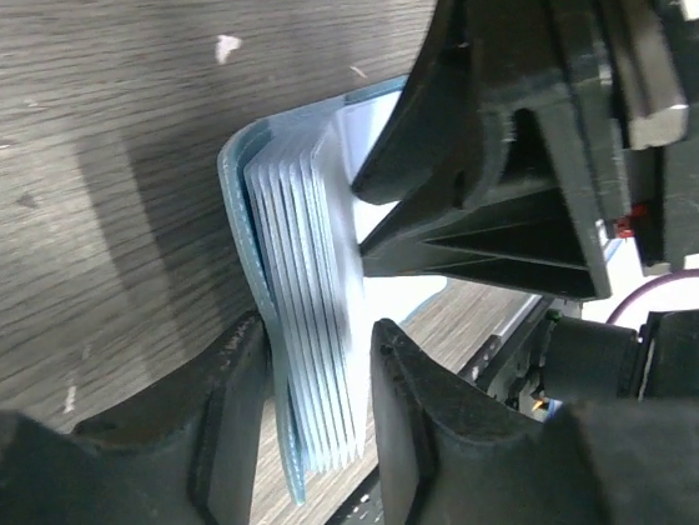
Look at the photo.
Is the spot at pixel [511, 36] farther from the camera than the spot at pixel [127, 134], or is it the other way around?
A) the spot at pixel [511, 36]
B) the spot at pixel [127, 134]
B
Hey, which is nearer the camera, the spot at pixel [8, 41] or the spot at pixel [220, 323]?
A) the spot at pixel [220, 323]
B) the spot at pixel [8, 41]
B
If I'm looking through this camera, how far away is the spot at pixel [544, 31]?
A) 0.05 metres
B) 0.08 metres
B
